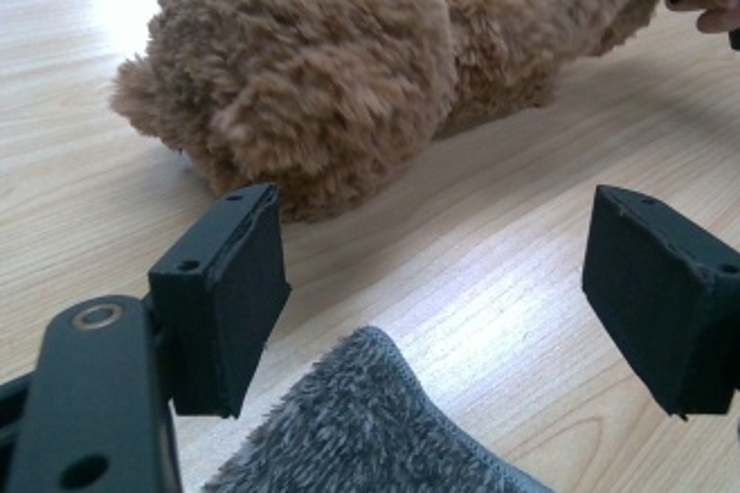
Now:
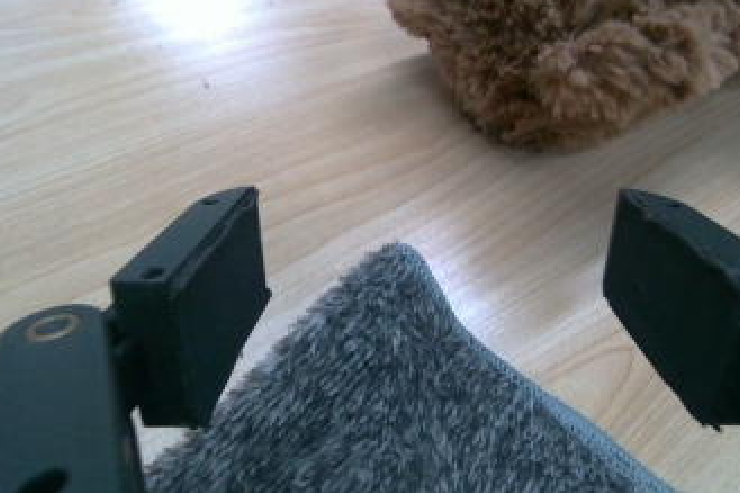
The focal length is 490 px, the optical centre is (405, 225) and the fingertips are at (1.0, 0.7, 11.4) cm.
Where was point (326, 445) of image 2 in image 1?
out of view
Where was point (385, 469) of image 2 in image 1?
out of view
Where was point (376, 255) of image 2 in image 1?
[348, 340]
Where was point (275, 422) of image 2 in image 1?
out of view
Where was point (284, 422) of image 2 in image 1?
out of view
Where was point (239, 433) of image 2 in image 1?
out of view
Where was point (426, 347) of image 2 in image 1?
[398, 430]
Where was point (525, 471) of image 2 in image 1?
out of view
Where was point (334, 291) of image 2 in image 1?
[307, 378]
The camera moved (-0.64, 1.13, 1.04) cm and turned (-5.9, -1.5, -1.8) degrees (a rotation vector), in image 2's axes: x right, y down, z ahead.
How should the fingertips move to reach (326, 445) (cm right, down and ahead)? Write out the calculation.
Same point in image 1: out of view, so can't triangulate
Estimated depth ≈ 14.2 cm
Right of the camera = (x - centre x) × depth / focal length = (326 - 405) × 14.2 / 490 = -2.3 cm
Down from the camera = (y - centre y) × depth / focal length = (445 - 225) × 14.2 / 490 = 6.4 cm
From the fingertips = (right, down, depth) - fingertips = (-2.3, 6.4, 14.2) - (1.0, 0.7, 11.4) = (-3.3, 5.7, 2.8) cm
Between the fingers? no
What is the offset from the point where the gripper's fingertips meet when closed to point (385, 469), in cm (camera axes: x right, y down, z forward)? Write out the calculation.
Same point in image 1: out of view, so can't triangulate
Estimated depth ≈ 14.3 cm
Right of the camera = (x - centre x) × depth / focal length = (385 - 405) × 14.3 / 490 = -0.6 cm
Down from the camera = (y - centre y) × depth / focal length = (469 - 225) × 14.3 / 490 = 7.1 cm
From the fingertips = (right, down, depth) - fingertips = (-0.6, 7.1, 14.3) - (1.0, 0.7, 11.4) = (-1.6, 6.4, 2.9) cm
Between the fingers? no
